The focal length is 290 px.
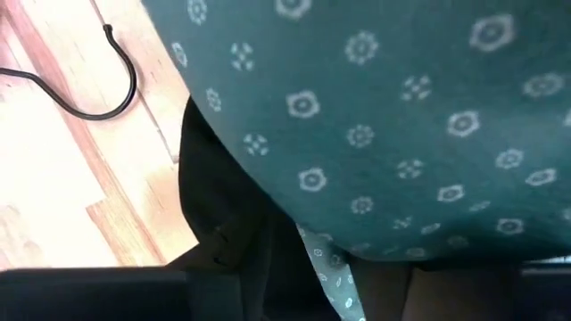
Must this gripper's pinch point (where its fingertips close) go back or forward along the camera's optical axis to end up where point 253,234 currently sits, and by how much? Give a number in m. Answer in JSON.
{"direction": "back", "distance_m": 0.037}

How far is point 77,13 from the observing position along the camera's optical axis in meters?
0.166

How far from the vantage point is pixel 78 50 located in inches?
6.56

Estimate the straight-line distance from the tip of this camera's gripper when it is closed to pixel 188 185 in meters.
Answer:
0.095

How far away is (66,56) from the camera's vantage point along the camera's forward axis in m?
0.166

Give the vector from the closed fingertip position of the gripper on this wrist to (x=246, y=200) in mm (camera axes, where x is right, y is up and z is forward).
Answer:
(-33, -4, 58)

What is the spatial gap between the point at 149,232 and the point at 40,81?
4.11 inches

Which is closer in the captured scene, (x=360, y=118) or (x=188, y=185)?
(x=360, y=118)

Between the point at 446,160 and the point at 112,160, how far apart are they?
0.178 meters

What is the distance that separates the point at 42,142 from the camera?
0.540 ft

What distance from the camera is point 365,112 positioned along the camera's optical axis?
50mm

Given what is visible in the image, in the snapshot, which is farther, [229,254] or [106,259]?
[106,259]

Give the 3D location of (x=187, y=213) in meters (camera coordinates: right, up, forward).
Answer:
(-0.060, -0.032, 0.178)

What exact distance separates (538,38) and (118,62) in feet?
0.631

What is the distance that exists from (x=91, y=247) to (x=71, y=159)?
5.4cm

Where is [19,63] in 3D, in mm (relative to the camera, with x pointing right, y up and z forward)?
(-150, 55, 161)

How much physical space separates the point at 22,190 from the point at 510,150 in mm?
221

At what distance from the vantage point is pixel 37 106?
16.4 cm

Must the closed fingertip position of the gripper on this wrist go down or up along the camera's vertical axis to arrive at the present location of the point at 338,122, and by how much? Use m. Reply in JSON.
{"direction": "up", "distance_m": 0.026}

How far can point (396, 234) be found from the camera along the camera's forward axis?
64mm

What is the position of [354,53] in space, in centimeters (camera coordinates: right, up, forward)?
(1.1, 1.7, 4.6)

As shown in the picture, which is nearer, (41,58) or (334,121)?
(334,121)

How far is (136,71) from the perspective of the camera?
0.566 feet

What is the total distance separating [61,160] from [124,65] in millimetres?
66

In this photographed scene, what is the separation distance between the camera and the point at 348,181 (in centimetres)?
6.0
